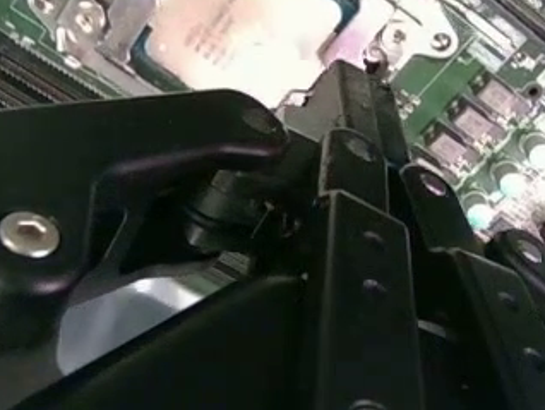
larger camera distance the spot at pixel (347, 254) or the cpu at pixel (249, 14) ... cpu at pixel (249, 14)
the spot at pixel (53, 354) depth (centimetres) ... 7.5
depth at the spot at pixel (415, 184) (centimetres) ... 12.6
